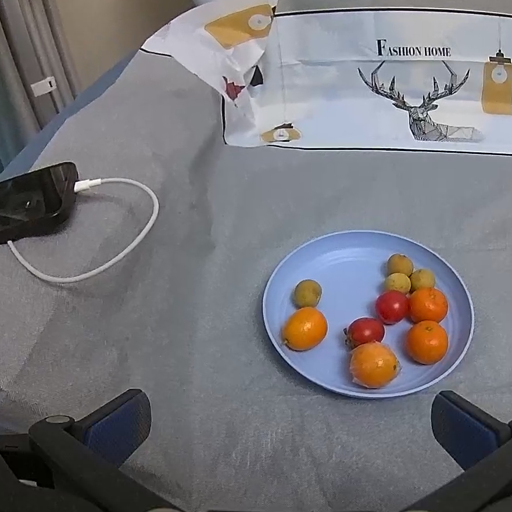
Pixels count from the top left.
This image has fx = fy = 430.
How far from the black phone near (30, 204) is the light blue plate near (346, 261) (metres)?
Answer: Around 0.303 m.
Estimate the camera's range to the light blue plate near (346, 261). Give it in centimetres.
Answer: Its depth is about 44.2 cm.
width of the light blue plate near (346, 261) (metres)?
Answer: Best guess: 0.191 m.
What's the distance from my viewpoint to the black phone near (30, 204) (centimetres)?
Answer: Estimated at 27.9 cm.
